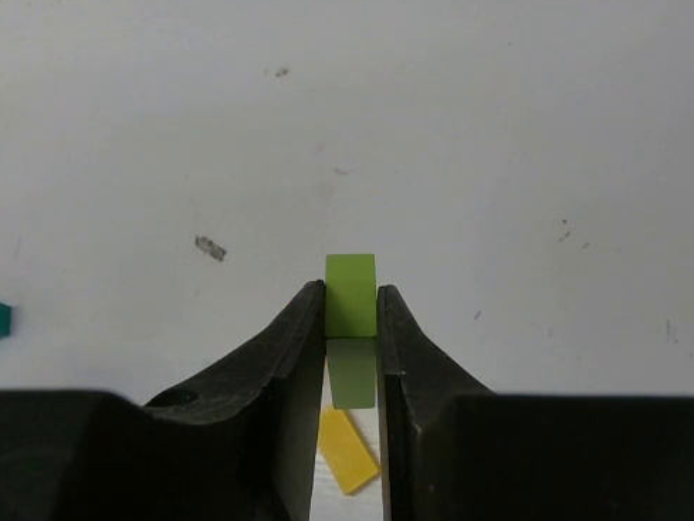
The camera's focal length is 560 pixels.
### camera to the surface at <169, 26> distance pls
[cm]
53.2 cm or so.

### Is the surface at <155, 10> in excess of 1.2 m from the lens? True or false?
False

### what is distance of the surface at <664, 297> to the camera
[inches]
Somewhere near 13.4 in.

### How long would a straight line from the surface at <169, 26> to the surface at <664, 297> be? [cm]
About 48.7 cm.

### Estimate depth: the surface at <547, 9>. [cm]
Roughly 44.1 cm.

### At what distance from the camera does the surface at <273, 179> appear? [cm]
About 44.0 cm.

